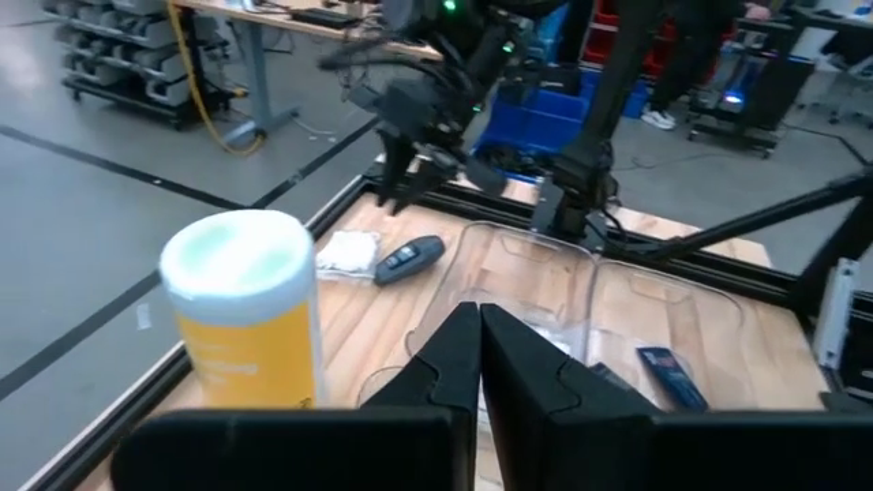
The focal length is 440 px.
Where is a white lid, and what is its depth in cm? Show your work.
Pixel: (254, 307)
Edges: (160, 270), (312, 265)
Span in the image = sqrt((312 - 160)^2 + (270 - 265)^2) = 152 px
Physical span ≈ 10.2 cm
Depth = focal length * physical span / span in the image = 440 * 10.2 / 152 = 29.5 cm
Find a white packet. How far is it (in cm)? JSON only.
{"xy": [348, 253], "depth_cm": 65.1}
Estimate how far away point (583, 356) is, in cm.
55.8
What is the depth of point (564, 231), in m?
0.740
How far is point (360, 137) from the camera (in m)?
2.963
